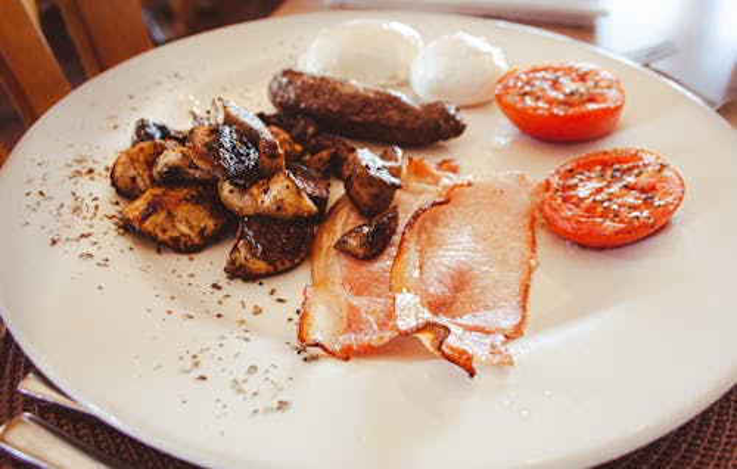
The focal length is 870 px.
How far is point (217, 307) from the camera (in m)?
0.320
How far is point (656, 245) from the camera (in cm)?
33.2
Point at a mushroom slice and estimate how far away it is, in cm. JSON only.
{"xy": [177, 216], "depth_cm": 33.4}
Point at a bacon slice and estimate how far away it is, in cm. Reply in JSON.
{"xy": [467, 270], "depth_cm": 32.9}
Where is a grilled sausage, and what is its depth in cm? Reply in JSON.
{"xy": [364, 109], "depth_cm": 39.6}
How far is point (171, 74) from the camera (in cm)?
44.2
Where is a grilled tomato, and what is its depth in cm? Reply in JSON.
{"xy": [610, 196], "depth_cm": 34.1}
